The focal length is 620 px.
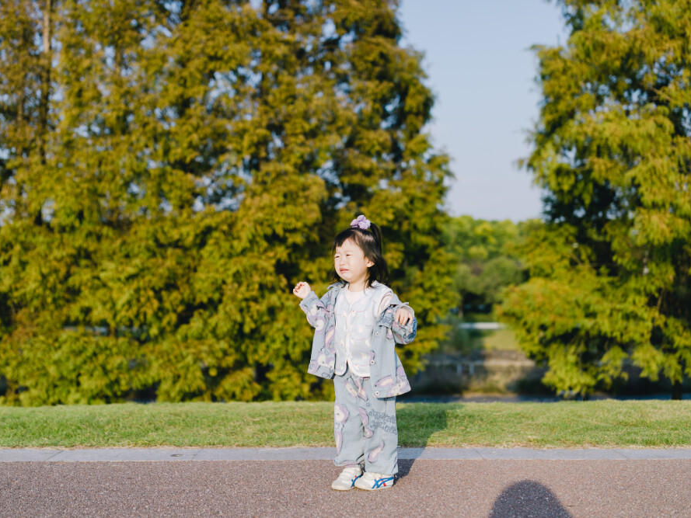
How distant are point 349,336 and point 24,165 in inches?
404

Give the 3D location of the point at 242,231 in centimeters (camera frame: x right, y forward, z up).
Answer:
(-177, 1065, 46)

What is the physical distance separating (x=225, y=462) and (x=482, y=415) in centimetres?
265

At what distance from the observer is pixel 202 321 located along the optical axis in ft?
35.5

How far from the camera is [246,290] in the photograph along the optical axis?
428 inches

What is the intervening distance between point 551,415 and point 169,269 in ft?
23.6

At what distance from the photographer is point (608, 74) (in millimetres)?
11748

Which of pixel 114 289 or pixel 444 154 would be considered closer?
pixel 114 289

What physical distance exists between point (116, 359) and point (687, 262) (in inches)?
418

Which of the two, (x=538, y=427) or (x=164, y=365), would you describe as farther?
(x=164, y=365)

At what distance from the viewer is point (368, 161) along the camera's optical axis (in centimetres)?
1262

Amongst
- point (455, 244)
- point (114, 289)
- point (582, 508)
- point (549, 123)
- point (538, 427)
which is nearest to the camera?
point (582, 508)

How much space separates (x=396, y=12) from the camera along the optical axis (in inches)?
574

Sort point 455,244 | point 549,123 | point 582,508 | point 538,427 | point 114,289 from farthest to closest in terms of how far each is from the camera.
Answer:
point 455,244
point 549,123
point 114,289
point 538,427
point 582,508

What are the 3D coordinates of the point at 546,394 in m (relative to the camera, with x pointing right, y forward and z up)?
(6.79, 20.95, -4.59)

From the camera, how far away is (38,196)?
1086cm

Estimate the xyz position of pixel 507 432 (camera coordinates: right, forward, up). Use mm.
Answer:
(1309, 5030, -1404)

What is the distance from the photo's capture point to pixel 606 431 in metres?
5.08

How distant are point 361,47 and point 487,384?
12.8 metres

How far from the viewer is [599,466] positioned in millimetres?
4024

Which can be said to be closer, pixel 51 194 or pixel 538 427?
pixel 538 427

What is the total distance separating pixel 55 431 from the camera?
4.99m

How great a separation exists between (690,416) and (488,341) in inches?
1172
